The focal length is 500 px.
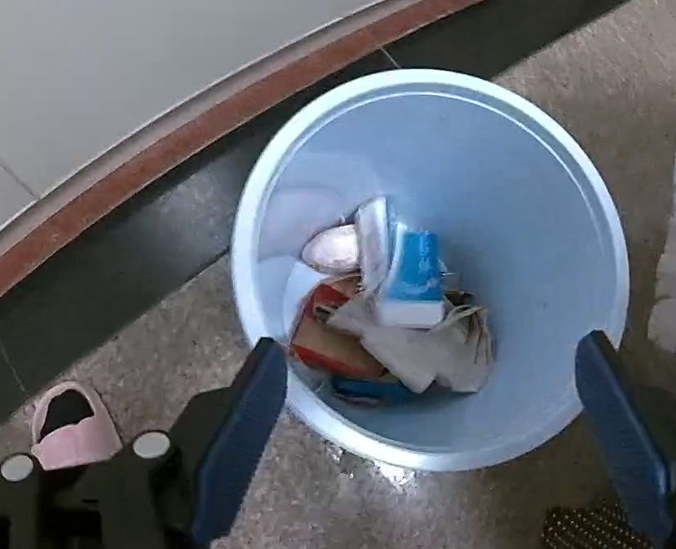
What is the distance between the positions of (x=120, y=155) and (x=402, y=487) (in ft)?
1.51

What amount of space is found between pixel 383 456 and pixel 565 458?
0.38 metres

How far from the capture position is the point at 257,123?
56.5 cm

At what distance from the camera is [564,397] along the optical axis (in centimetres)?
27.8

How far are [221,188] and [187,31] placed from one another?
0.659 feet

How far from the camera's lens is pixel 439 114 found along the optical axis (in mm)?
327

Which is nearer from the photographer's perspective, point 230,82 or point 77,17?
point 77,17

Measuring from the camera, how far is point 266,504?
0.49 m

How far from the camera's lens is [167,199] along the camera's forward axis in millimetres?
535

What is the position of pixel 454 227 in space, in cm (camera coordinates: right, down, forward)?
(10.9, -4.3, 46.0)

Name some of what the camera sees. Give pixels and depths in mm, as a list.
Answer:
- light blue trash bin (490, 142): 339 mm
- slipper (70, 423): 446 mm

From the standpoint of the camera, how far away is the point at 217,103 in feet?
1.76

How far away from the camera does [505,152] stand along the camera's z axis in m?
0.34

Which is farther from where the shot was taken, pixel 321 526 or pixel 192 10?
pixel 321 526

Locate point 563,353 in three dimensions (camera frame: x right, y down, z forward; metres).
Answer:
(0.155, 0.059, 0.325)

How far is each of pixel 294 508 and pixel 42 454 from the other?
0.27m

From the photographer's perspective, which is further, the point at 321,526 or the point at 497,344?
the point at 321,526

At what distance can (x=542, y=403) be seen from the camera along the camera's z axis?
0.30 m
